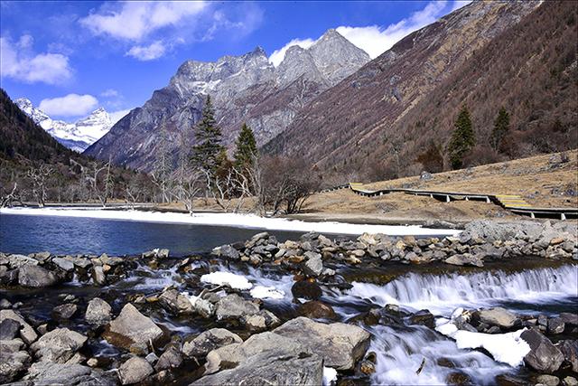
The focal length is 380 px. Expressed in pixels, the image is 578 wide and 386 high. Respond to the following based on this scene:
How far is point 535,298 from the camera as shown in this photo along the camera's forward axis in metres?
14.5

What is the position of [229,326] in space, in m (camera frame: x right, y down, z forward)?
(-1.45, 3.28, 9.41)

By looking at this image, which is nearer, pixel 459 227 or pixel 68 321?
pixel 68 321

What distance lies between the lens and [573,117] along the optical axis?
6956 centimetres

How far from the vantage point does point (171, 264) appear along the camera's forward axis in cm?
1444

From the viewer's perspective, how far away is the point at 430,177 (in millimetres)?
52500

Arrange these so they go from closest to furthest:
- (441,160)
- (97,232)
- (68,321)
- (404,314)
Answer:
(68,321)
(404,314)
(97,232)
(441,160)

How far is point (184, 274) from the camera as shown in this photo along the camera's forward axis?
1343 centimetres

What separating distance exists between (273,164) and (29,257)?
39.1m

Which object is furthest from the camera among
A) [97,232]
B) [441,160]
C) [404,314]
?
[441,160]

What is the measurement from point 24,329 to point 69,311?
5.05ft

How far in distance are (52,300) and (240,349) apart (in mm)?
6249

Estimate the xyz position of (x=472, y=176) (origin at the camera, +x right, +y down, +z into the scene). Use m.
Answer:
(23.71, -2.10, 49.44)

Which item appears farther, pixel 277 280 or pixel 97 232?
pixel 97 232

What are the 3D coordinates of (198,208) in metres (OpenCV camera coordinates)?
(-13.50, 2.28, 57.00)

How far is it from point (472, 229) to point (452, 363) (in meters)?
15.7

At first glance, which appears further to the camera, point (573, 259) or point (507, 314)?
point (573, 259)

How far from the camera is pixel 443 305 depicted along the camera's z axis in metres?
13.3

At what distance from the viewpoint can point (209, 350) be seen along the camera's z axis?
8.01 meters

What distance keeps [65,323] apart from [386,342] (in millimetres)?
7663

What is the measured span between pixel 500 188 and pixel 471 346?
36.2m

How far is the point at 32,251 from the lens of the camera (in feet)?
63.1

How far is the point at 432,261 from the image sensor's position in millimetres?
16625
